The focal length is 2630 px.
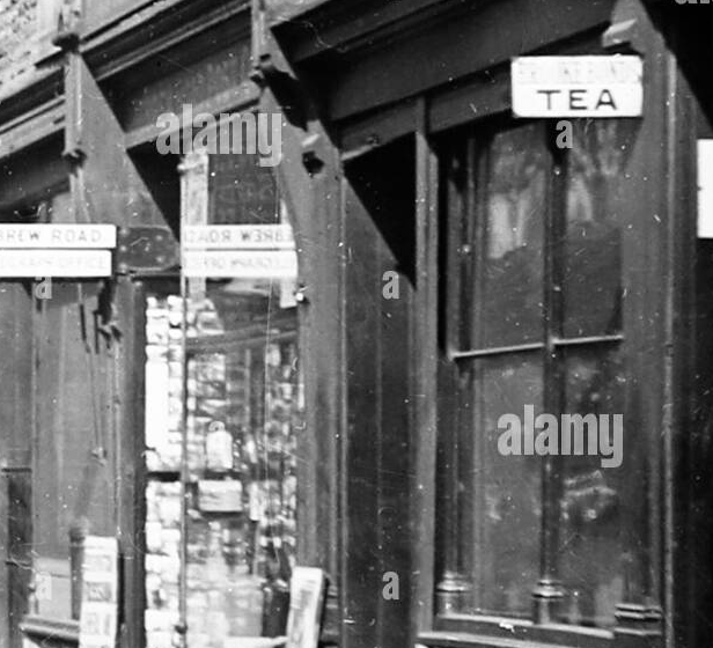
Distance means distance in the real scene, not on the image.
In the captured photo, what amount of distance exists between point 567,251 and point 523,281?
53 centimetres

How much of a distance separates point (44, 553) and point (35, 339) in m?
1.58

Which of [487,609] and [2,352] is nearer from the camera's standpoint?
[487,609]

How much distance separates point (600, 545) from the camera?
34.4 ft

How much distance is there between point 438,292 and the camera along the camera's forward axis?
39.5 feet

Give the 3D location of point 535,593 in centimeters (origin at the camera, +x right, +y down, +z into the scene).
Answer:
(74, 111, 1098)

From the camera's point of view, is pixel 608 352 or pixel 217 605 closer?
pixel 608 352

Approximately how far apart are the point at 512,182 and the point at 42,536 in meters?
7.81

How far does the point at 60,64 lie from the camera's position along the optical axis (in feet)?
57.1

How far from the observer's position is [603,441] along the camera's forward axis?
10414mm

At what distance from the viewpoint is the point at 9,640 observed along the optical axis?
19.4 m

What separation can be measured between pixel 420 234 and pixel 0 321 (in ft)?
26.5

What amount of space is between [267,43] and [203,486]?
3369 mm

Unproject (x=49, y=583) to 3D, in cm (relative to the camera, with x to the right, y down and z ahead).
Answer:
(-212, 179, 1818)

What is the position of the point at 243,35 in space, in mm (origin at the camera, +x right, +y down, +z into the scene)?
(-616, -1580, 14332)

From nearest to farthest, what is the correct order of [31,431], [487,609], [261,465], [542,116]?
[542,116], [487,609], [261,465], [31,431]

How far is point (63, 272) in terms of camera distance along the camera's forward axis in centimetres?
1539

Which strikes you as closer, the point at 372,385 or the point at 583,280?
the point at 583,280

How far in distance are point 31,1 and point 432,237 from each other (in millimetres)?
7628

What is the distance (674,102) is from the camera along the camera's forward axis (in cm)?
953

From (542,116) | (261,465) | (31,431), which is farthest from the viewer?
(31,431)

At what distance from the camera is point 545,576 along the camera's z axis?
1095 cm

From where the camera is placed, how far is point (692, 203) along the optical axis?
944 cm
